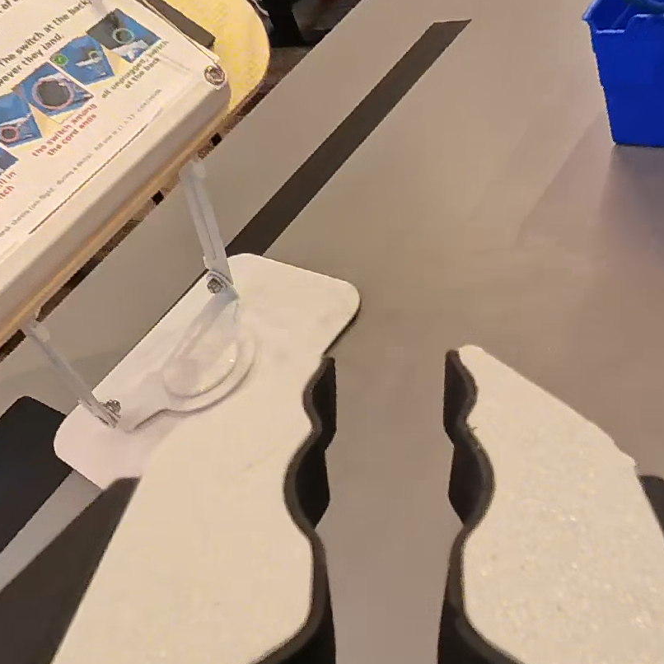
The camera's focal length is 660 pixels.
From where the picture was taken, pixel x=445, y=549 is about 34.2 centimetres away.
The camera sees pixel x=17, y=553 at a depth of 46.2 centimetres.
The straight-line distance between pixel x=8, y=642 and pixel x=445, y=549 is 30.2 centimetres.
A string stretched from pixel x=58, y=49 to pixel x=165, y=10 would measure 7.0 centimetres.
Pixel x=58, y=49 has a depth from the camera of 40.8 centimetres.
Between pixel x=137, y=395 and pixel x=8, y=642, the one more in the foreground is pixel x=8, y=642.
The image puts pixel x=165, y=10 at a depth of 43.8 centimetres.
